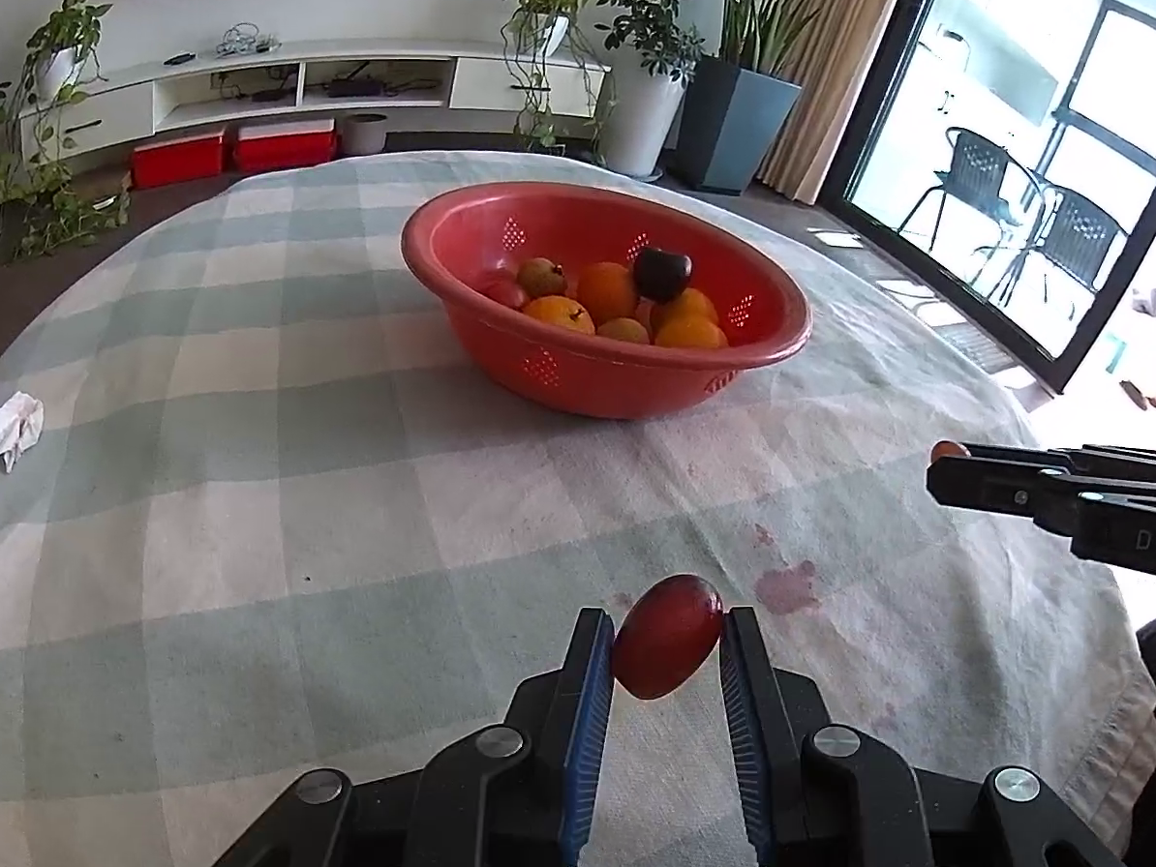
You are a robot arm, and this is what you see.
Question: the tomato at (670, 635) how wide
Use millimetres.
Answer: 18 millimetres

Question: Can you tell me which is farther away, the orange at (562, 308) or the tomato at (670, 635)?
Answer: the orange

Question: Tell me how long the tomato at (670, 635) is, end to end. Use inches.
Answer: 1.1 inches

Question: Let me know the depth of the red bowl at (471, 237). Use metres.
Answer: 0.286 metres

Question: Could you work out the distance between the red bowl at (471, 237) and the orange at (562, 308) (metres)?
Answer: 0.079 metres

